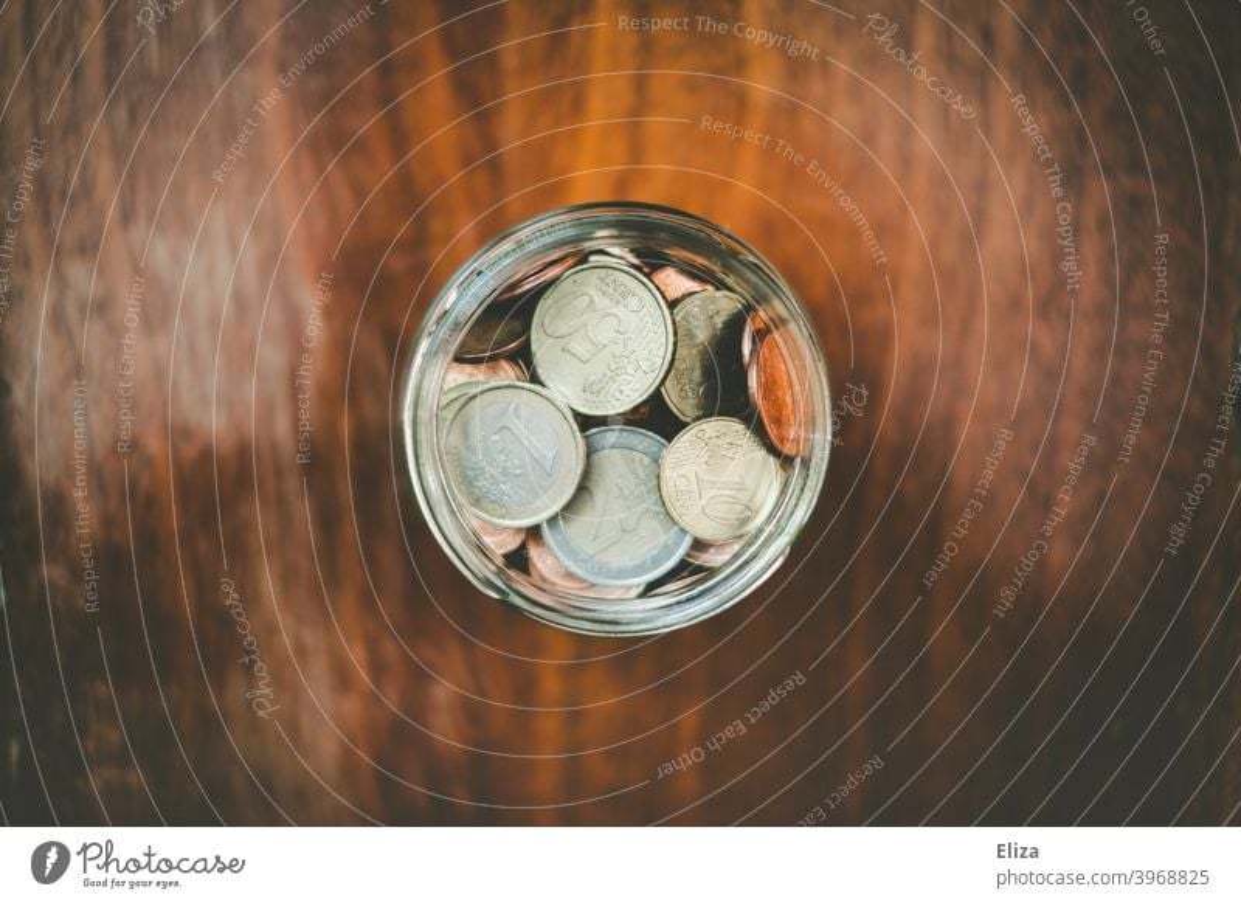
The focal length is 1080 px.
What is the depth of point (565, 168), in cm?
18.2
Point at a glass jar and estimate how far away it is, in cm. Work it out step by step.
Location: (511, 357)
Edge pixels: (523, 224), (719, 608)
Apparent span = √((719 − 523)² + (608 − 224)²) = 431 px
True span ≈ 7.0 cm
Depth = focal length × true span ÷ apparent span = 1080 × 7.0 ÷ 431 = 17.5 cm
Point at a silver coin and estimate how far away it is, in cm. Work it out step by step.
Location: (618, 514)
Edge pixels: (611, 585), (625, 427)
Apparent span = √((625 − 611)² + (585 − 427)²) = 159 px
True span ≈ 2.6 cm
Depth = focal length × true span ÷ apparent span = 1080 × 2.6 ÷ 159 = 17.7 cm
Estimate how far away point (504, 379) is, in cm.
17.5
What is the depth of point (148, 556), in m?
0.184
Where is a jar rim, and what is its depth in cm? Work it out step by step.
Location: (481, 294)
Edge pixels: (506, 231), (711, 613)
Apparent span = √((711 − 506)² + (613 − 231)²) = 434 px
True span ≈ 7.0 cm
Depth = focal length × true span ÷ apparent span = 1080 × 7.0 ÷ 434 = 17.4 cm
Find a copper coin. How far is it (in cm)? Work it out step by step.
Location: (779, 393)
Edge pixels: (770, 332), (790, 456)
Apparent span = √((790 − 770)² + (456 − 332)²) = 126 px
True span ≈ 2.1 cm
Depth = focal length × true span ÷ apparent span = 1080 × 2.1 ÷ 126 = 18.0 cm
